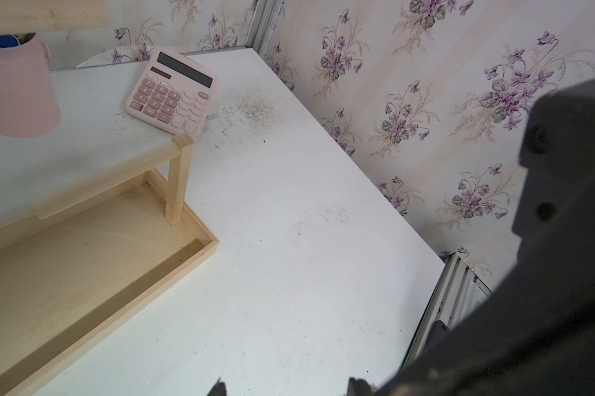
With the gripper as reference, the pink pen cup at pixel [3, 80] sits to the left.
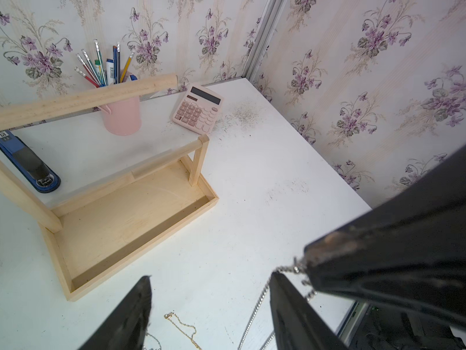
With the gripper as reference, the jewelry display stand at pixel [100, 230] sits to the left.
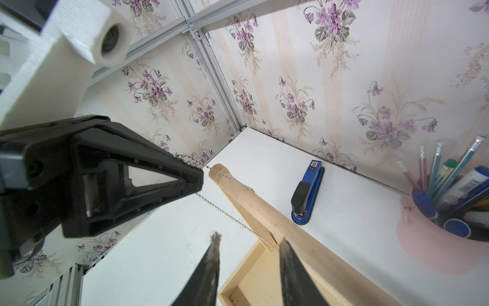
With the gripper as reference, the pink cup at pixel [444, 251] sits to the right.
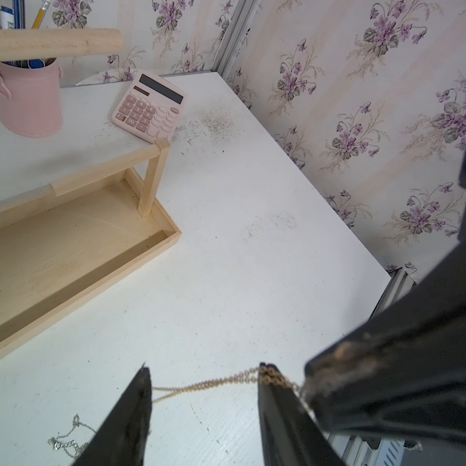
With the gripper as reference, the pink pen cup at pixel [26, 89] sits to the left.
